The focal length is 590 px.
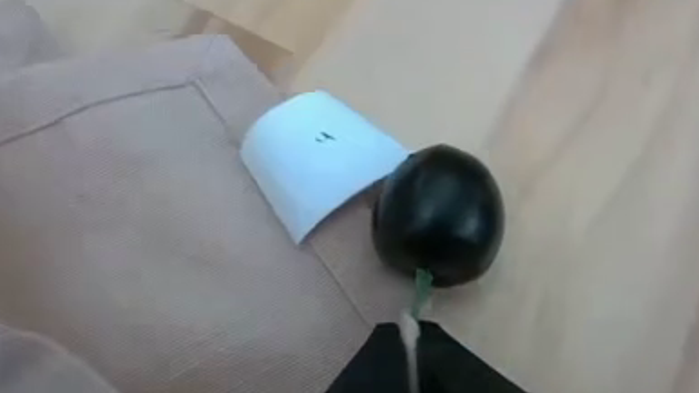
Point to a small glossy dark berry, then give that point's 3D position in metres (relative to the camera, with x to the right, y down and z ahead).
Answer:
(439, 214), at (0.015, 0.003, 0.097)

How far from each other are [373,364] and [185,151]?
2.21 inches

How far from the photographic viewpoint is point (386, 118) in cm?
11.9

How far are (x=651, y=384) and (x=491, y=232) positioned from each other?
0.129 feet

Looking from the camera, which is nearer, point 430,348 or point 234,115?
point 430,348

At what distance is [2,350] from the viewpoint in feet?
0.314

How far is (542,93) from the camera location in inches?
4.80

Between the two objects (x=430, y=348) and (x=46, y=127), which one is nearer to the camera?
(x=430, y=348)

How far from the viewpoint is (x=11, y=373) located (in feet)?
0.312

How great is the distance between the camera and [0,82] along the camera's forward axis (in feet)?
0.376

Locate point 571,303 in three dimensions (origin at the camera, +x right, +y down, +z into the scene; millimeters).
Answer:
(40, 19, 105)

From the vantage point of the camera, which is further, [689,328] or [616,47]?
[616,47]

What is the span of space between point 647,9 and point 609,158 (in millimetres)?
38

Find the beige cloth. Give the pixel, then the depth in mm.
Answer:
(75, 281), 105 mm

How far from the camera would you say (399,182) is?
0.333ft

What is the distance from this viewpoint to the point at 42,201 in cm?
10.9

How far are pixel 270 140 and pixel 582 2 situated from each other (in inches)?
2.96

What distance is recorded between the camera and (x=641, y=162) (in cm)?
11.7

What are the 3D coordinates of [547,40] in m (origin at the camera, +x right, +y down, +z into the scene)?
(0.042, -0.033, 0.127)
